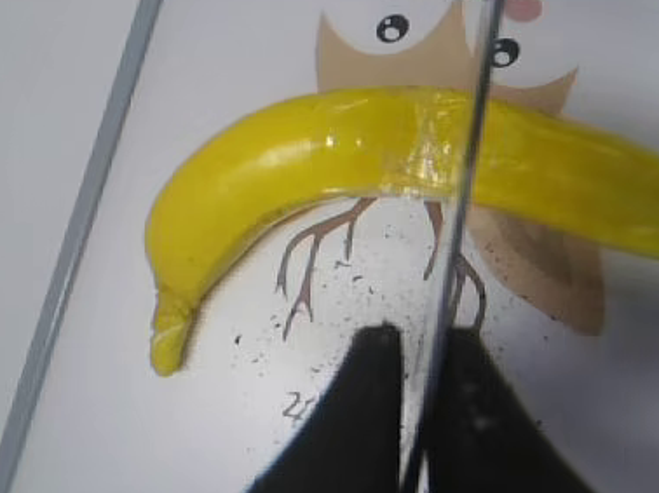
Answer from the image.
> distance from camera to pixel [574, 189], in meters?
It's 0.239 meters away.
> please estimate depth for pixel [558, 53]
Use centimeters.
It's roughly 27.2 centimeters from the lens.
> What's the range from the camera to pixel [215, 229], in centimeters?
The depth is 26.3 centimeters.
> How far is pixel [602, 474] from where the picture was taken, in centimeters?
Estimated at 26.4 centimeters.
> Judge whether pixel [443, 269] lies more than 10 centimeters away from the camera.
Yes
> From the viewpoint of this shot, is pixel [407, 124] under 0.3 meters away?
Yes
